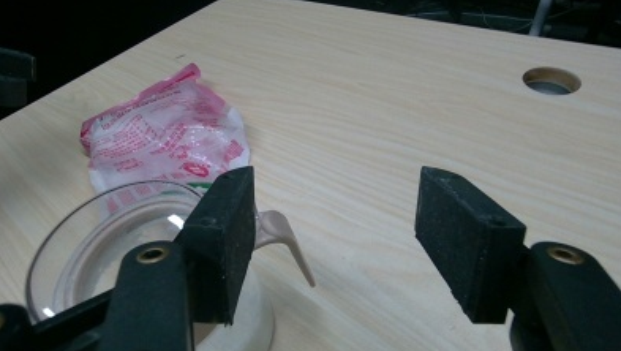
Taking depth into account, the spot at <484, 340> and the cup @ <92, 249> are 8.4 in apart.
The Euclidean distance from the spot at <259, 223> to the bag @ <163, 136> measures 7.7 in.
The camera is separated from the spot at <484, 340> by 7.7 in.
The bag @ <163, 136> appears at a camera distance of 12.2 in.
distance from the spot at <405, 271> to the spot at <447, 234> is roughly 6.1 in
